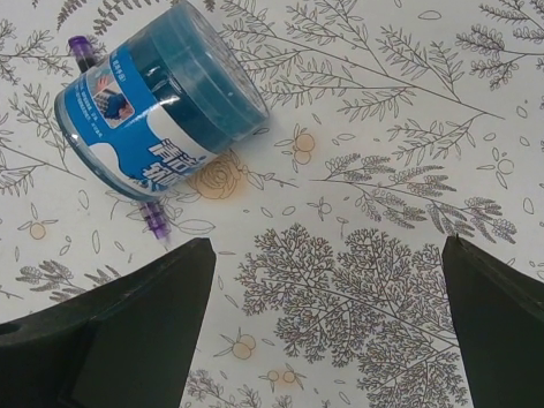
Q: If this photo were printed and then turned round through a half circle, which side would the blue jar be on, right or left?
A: right
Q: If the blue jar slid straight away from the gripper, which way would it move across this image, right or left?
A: left
